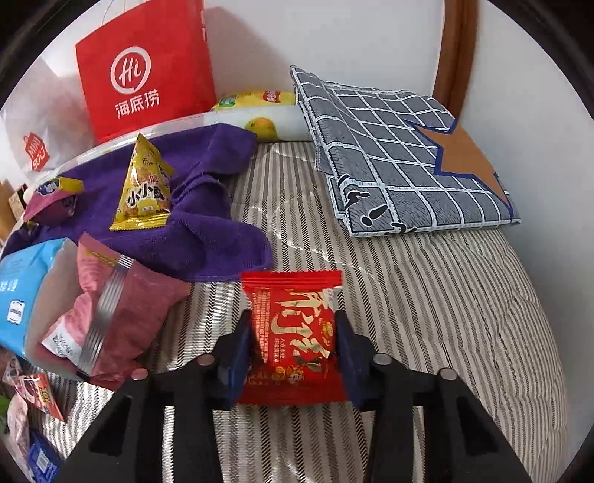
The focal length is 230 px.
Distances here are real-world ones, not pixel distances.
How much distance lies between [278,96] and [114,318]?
1.276 ft

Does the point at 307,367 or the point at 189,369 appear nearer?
the point at 189,369

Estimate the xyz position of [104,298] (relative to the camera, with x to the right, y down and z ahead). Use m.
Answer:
(-0.087, 0.018, 0.078)

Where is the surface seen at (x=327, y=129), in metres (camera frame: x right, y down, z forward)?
(0.030, -0.116, 0.182)

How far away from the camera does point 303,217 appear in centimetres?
18.5

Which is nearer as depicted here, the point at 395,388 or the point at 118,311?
the point at 395,388

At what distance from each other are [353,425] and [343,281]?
89 mm

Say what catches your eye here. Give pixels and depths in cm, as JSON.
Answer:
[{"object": "red foil packet", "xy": [293, 334], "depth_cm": 10.1}, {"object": "striped quilted bed", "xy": [427, 316], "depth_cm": 12.8}]

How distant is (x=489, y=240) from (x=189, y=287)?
281mm

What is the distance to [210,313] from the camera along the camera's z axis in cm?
12.9

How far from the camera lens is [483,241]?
17.5cm

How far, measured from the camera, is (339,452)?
8.0 centimetres

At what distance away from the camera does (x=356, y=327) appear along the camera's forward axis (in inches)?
4.91

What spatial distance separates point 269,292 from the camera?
0.11 m

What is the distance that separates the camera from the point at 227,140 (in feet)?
0.74

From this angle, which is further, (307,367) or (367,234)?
(367,234)

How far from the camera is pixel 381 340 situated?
0.12 metres

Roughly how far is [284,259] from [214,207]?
0.205 ft
